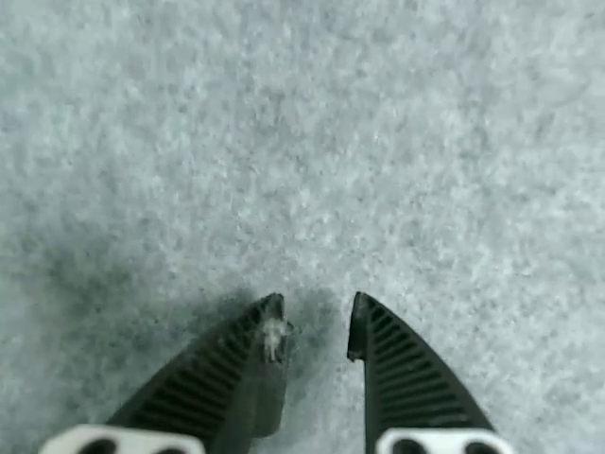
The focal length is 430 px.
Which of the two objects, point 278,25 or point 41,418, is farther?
point 41,418

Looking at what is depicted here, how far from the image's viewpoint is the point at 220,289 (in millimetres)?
146

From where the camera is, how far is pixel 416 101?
133mm

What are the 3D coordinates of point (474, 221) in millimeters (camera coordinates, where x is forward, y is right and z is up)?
(135, 51, 2)

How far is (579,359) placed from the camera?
0.14m

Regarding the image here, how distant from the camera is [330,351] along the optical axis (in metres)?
0.14

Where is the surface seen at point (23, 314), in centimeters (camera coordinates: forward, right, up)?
(15.6, -10.5, -3.2)

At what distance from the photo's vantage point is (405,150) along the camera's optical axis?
0.14 meters

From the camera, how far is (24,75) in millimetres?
148

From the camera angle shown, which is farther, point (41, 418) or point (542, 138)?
point (41, 418)

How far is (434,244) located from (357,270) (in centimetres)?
2.6

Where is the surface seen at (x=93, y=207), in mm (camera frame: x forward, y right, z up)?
(149, -76, 7)

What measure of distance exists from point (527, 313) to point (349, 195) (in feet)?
0.22

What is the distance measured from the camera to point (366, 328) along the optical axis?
0.11 meters

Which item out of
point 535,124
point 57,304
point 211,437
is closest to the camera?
point 211,437

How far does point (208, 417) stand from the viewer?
83 millimetres

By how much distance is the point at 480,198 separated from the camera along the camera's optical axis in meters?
0.13

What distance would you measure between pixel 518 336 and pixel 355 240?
6.0cm

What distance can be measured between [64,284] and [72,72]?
7.4 cm

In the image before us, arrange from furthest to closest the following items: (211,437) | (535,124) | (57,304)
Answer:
(57,304) → (535,124) → (211,437)

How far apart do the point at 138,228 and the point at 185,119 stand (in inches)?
1.60

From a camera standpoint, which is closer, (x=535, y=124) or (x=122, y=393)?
(x=535, y=124)

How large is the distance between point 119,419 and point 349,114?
4.06 inches
